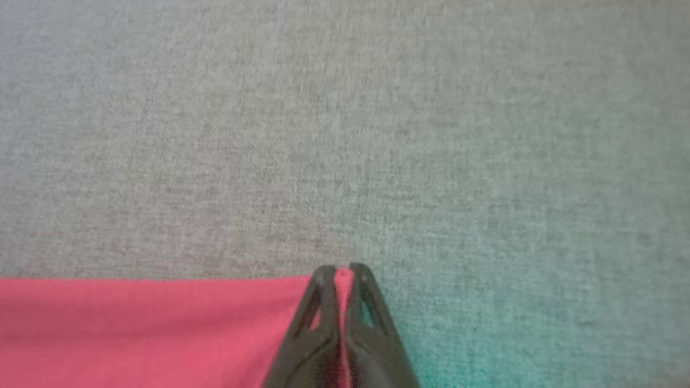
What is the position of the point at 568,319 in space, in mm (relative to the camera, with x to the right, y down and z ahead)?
(53, 29, 93)

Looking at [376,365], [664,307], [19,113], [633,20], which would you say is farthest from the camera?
[19,113]

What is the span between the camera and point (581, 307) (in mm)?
93

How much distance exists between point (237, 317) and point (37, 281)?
66 millimetres

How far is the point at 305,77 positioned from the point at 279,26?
3.0 cm

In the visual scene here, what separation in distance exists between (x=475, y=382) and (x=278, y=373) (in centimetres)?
4.9

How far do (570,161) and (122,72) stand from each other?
15.9 centimetres

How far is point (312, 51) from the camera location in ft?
0.48

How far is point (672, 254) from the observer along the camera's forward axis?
3.79 inches

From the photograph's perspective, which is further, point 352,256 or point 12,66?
point 12,66

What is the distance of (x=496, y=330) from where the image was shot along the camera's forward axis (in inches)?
3.69

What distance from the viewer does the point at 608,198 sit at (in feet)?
0.34

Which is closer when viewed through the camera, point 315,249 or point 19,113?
point 315,249

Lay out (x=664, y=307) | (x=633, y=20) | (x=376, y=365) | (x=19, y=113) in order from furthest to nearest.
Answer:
(x=19, y=113), (x=633, y=20), (x=664, y=307), (x=376, y=365)

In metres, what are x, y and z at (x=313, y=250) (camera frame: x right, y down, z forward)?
(-0.009, 0.015, 0.110)

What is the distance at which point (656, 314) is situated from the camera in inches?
3.56

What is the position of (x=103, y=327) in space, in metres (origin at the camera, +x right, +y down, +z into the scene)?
(-0.068, 0.038, 0.109)

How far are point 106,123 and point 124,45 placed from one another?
0.134ft

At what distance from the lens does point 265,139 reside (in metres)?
0.13

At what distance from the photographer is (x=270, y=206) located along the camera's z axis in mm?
119

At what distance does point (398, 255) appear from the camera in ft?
0.35

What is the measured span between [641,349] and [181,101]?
6.02 inches

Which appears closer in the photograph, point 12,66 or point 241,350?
point 241,350
